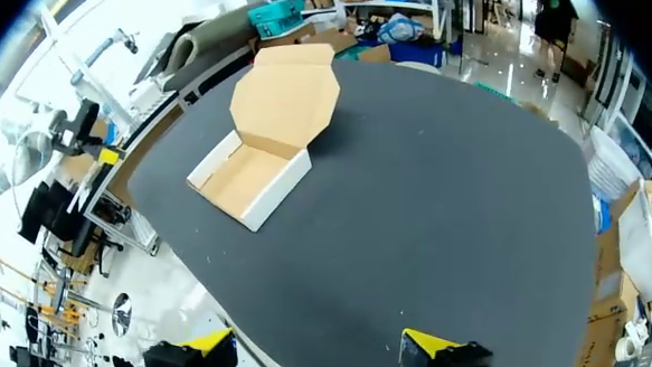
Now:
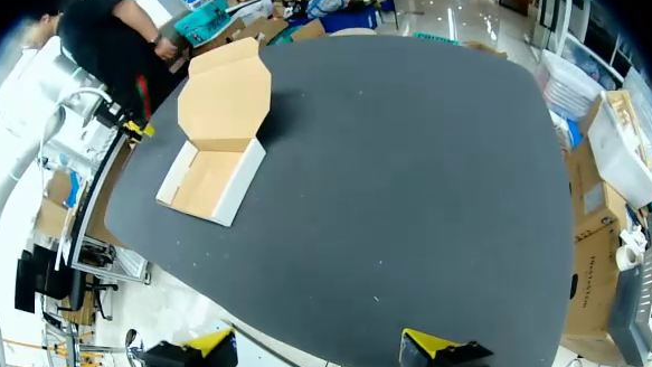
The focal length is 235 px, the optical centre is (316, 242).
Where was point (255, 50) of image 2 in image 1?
[329, 60]
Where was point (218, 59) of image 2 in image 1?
[288, 57]
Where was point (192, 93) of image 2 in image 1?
[252, 84]
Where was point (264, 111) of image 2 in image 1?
[322, 124]
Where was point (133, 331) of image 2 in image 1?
[125, 296]
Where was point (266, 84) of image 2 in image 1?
[332, 97]
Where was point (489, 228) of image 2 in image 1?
[513, 303]
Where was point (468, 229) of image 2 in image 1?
[493, 300]
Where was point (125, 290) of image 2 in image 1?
[129, 254]
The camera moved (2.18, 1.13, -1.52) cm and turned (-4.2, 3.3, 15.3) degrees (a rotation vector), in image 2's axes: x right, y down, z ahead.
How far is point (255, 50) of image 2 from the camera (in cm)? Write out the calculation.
Same point in image 1: (329, 60)
Lens distortion: too large to triangulate
Depth: about 27.3 cm
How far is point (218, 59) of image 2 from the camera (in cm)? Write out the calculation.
Same point in image 1: (288, 57)
Lens distortion: too large to triangulate
Depth: about 30.0 cm
